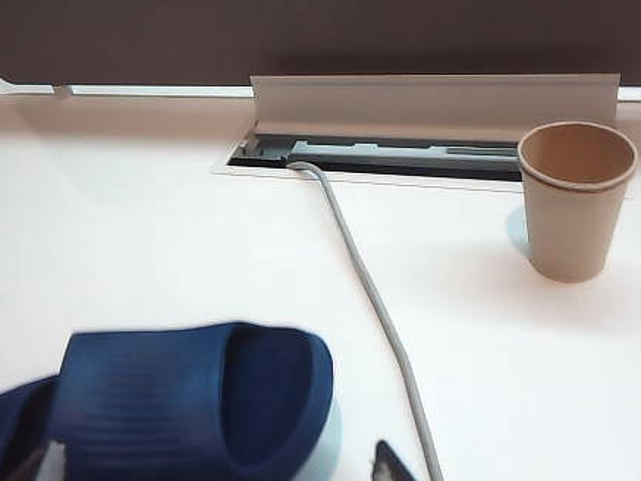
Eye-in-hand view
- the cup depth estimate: 19.3 inches
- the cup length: 4.5 inches
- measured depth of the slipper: 13.5 inches
